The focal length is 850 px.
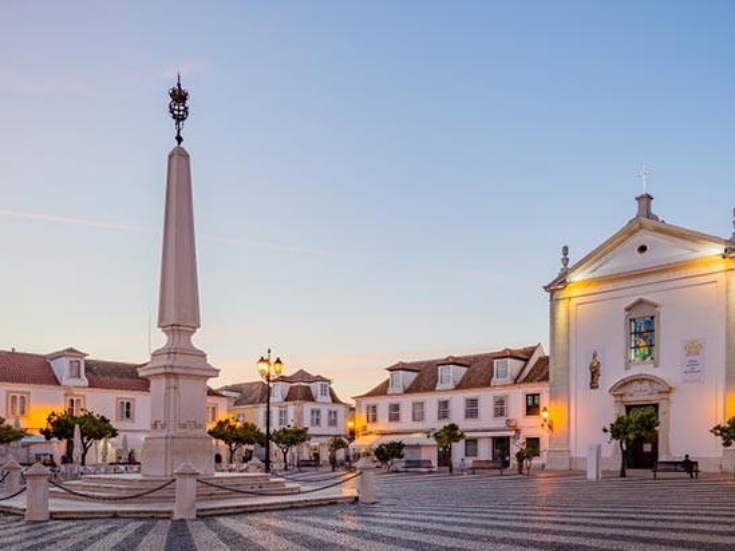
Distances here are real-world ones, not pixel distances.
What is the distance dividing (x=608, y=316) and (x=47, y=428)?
28.7 m

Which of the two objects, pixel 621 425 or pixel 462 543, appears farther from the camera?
pixel 621 425

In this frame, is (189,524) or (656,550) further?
(189,524)

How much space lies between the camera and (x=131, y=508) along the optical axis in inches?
612

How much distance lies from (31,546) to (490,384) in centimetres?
4154

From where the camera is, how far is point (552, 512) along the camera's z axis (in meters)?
16.0

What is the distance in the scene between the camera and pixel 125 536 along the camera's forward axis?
41.1 ft

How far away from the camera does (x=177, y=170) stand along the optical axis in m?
19.6

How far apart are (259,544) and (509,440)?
1581 inches

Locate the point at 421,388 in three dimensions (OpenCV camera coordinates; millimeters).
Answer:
(3570, 7533, 56221)

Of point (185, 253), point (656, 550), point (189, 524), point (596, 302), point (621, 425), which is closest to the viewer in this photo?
point (656, 550)

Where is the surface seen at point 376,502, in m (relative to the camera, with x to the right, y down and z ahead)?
(0.21, 5.14, 19.16)

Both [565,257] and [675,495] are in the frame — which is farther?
[565,257]

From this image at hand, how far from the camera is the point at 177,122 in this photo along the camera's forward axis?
66.6 ft

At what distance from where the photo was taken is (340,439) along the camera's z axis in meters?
56.2

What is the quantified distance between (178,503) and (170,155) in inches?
336

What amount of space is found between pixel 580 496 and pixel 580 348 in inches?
891

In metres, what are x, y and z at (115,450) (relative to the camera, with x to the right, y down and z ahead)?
(-15.56, 10.81, 52.60)

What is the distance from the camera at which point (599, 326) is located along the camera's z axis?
42214 millimetres

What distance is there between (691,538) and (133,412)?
1909 inches

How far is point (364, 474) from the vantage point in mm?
18614

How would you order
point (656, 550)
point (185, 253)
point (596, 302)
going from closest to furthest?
point (656, 550), point (185, 253), point (596, 302)

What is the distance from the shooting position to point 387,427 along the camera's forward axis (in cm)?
5752
